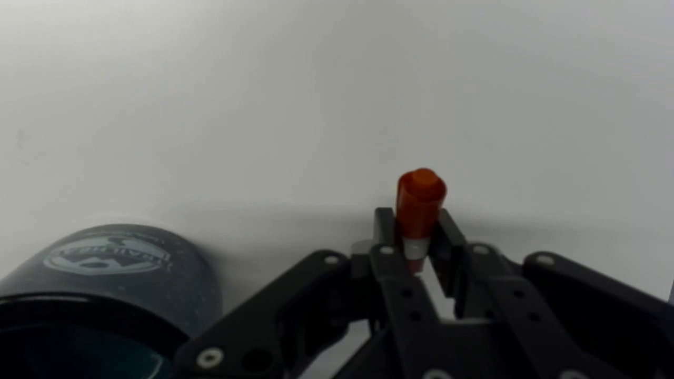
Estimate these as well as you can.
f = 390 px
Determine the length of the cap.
approximately 2.8 cm
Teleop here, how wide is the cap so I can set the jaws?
approximately 1.7 cm
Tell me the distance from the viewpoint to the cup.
approximately 14.1 cm
